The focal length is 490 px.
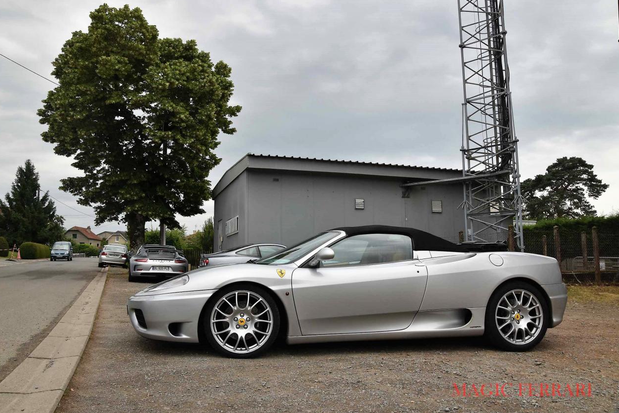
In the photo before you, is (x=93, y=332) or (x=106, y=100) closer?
(x=93, y=332)

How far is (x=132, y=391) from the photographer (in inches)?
133

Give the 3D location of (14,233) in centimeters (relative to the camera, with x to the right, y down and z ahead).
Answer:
(-3621, 333, 5981)

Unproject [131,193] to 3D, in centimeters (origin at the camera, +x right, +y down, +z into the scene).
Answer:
(-696, -52, 1902)

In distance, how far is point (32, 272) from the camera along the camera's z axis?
19160mm

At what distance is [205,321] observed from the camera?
453 centimetres

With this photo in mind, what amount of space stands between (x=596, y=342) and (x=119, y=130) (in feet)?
60.1

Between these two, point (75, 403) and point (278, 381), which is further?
point (278, 381)

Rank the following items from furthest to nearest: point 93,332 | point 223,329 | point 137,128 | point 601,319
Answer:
point 137,128
point 601,319
point 93,332
point 223,329

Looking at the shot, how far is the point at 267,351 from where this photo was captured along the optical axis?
471cm

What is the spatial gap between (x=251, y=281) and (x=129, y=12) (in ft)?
59.8

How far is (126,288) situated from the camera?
12823 mm

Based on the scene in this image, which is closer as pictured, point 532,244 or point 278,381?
point 278,381

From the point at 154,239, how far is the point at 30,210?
71.1ft

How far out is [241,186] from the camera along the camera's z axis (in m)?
17.3

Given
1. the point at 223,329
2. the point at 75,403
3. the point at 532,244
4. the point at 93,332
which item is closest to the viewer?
the point at 75,403

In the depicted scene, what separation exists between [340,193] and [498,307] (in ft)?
42.6

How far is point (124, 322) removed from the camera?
21.8ft

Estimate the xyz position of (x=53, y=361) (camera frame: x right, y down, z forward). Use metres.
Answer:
(-2.13, 1.29, 4.06)

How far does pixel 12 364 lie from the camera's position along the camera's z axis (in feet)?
13.6

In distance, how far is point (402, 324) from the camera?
4.79 meters

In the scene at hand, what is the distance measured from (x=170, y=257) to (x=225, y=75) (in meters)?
10.5

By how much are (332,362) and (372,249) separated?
1.28m
